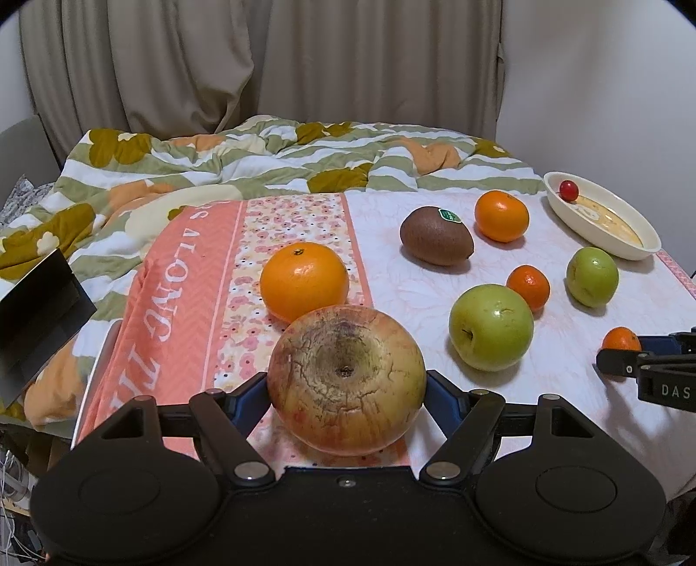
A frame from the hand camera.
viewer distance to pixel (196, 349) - 20.4 centimeters
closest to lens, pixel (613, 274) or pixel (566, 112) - Pixel (613, 274)
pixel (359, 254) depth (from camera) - 28.0 centimeters
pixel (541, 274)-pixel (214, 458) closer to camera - Pixel (214, 458)
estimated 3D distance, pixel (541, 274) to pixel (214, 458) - 24.9 centimeters
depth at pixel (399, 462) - 15.6 centimeters
